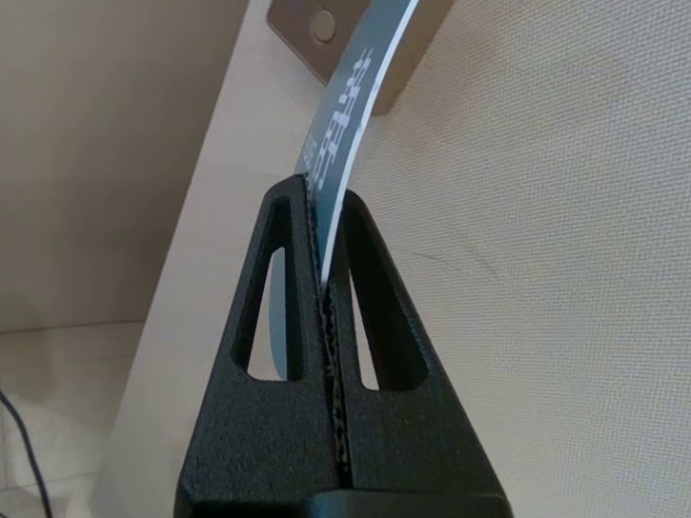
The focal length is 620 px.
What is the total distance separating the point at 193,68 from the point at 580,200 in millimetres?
627

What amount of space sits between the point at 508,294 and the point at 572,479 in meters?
0.079

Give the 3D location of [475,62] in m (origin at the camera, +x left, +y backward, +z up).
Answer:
(-0.050, -0.248, 0.078)

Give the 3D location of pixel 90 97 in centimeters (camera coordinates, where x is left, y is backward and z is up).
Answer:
(31.5, -71.2, 19.9)

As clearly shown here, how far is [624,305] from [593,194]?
4.1 centimetres

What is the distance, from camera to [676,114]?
20.5 cm

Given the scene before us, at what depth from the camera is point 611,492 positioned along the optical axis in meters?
0.259

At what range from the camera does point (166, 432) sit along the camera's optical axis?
583 millimetres

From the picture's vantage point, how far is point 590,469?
0.864 feet

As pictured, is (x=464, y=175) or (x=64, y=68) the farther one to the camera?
(x=64, y=68)

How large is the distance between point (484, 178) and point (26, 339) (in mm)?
942

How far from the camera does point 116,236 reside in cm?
92.1

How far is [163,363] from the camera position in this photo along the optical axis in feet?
1.778

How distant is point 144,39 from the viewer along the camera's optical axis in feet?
2.260

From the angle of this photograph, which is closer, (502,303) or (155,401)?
(502,303)

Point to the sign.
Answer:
(349,115)

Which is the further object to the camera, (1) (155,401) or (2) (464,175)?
(1) (155,401)

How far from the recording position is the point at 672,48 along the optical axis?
20.0 centimetres
